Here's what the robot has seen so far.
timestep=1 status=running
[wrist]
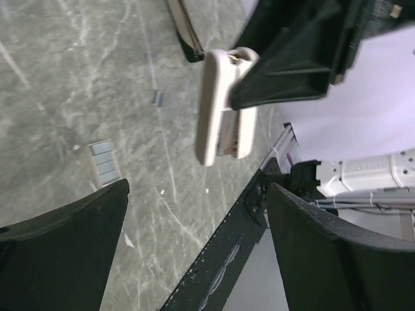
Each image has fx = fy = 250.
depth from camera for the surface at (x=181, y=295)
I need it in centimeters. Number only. 39.5
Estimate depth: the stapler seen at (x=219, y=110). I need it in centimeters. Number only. 19.6
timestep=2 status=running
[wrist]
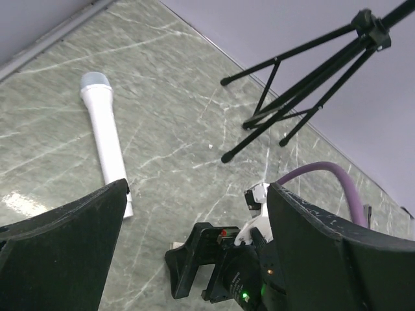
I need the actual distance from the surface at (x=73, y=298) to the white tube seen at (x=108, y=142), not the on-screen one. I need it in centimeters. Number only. 31.1
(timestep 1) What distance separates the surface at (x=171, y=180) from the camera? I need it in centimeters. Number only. 41.1
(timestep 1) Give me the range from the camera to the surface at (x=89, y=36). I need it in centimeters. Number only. 33.0
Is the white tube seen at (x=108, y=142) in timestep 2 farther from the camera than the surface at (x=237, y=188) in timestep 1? no
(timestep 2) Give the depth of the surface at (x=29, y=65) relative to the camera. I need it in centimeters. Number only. 39.2
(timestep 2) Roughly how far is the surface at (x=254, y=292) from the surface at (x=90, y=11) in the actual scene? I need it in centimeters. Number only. 56.2
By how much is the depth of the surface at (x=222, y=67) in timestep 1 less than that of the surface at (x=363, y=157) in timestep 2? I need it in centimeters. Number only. 61.6
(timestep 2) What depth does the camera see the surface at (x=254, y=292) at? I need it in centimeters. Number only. 26.5
